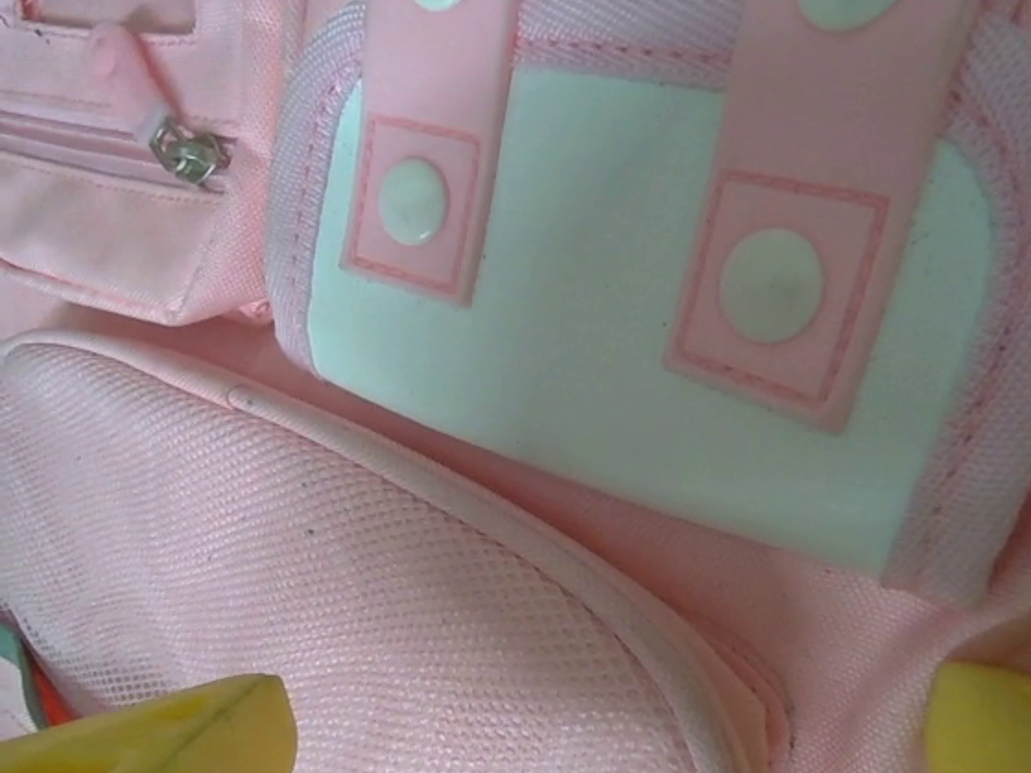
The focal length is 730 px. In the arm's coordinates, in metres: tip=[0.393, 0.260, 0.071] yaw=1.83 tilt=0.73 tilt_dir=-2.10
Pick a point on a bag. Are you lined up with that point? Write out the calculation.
Bag: pixel (851, 404)
Where the gripper would land, going straight down: (615, 702)
Gap right in the image ≈ 0.032 m
Gap up in the image ≈ 0.037 m
Image right, in the arm's axes = (cos(yaw), sin(yaw)) = (cos(1.83), sin(1.83)) = (-0.256, 0.967)
Image up, in the arm's axes = (-sin(yaw), cos(yaw)) = (-0.967, -0.256)
Move = gap right × image right + gap up × image up = 0.032 × (-0.256, 0.967) + 0.037 × (-0.967, -0.256) = (-0.044, 0.021) m
Goal = tip + move = (0.393, 0.260) + (-0.044, 0.021) = (0.349, 0.281) m
Length of the move = √((-0.044)² + 0.021²) = 0.049 m
Lined up (within 0.02 m)? 0.049 ≥ 0.02, so no
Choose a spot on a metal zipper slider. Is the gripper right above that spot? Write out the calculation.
Metal zipper slider: pixel (187, 154)
Where the gripper would land, going straight down: (615, 702)
Gap right in the image ≈ -0.077 m
Gap up in the image ≈ 0.087 m
Image right, in the arm's axes = (cos(yaw), sin(yaw)) = (cos(1.83), sin(1.83)) = (-0.256, 0.967)
Image up, in the arm's axes = (-sin(yaw), cos(yaw)) = (-0.967, -0.256)
Move = gap right × image right + gap up × image up = -0.077 × (-0.256, 0.967) + 0.087 × (-0.967, -0.256) = (-0.064, -0.097) m
Goal = tip + move = (0.393, 0.260) + (-0.064, -0.097) = (0.329, 0.163) m
Length of the move = √((-0.064)² + (-0.097)²) = 0.116 m
Lined up (within 0.02 m)? 0.116 ≥ 0.02, so no
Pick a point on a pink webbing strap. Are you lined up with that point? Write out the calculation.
Pink webbing strap: pixel (834, 104)
Where the gripper would land, going straight down: (615, 702)
Gap right in the image ≈ 0.032 m
Gap up in the image ≈ 0.067 m
Image right, in the arm's axes = (cos(yaw), sin(yaw)) = (cos(1.83), sin(1.83)) = (-0.256, 0.967)
Image up, in the arm's axes = (-sin(yaw), cos(yaw)) = (-0.967, -0.256)
Move = gap right × image right + gap up × image up = 0.032 × (-0.256, 0.967) + 0.067 × (-0.967, -0.256) = (-0.073, 0.014) m
Goal = tip + move = (0.393, 0.260) + (-0.073, 0.014) = (0.320, 0.274) m
Length of the move = √((-0.073)² + 0.014²) = 0.074 m
Lined up (within 0.02 m)? 0.074 ≥ 0.02, so no
